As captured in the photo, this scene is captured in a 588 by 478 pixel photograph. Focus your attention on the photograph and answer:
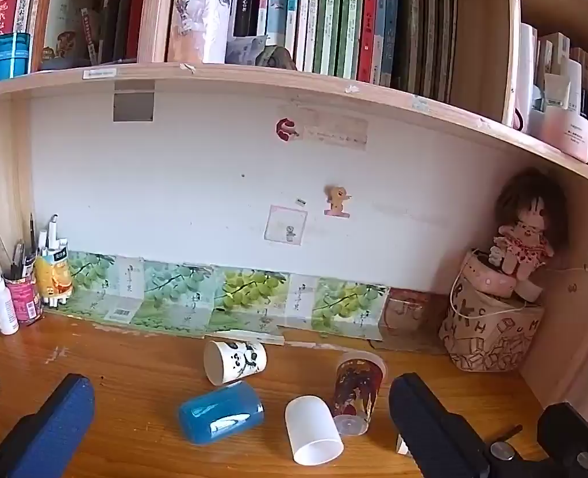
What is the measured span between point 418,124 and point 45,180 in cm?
74.6

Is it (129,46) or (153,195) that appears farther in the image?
(153,195)

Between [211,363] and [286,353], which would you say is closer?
[211,363]

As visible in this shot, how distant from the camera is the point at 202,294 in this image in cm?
70.3

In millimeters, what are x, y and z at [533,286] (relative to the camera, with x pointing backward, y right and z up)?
(-607, 502, -82)

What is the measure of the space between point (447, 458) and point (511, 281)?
675 mm

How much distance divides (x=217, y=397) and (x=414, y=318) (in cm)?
49.9

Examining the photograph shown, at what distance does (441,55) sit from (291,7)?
0.217m

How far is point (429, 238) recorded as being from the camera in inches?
27.19

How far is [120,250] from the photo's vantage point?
2.168 ft

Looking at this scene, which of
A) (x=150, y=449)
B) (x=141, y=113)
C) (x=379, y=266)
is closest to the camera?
(x=150, y=449)

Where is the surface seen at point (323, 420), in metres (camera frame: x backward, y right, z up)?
(-0.415, 0.045, -0.233)

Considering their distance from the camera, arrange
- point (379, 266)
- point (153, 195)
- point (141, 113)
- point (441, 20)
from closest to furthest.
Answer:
point (441, 20) → point (141, 113) → point (153, 195) → point (379, 266)

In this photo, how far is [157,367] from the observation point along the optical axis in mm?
518

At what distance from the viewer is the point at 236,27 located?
1.309ft

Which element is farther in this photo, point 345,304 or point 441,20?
point 345,304

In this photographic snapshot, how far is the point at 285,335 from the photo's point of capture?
0.673 meters

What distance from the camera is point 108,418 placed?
0.396m

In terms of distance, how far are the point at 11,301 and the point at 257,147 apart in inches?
21.33

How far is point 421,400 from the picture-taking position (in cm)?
8.8

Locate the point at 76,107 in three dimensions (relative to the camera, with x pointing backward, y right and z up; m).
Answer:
(-0.555, -0.404, 0.269)

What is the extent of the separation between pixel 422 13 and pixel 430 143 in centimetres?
26.7

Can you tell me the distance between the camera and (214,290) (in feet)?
2.306
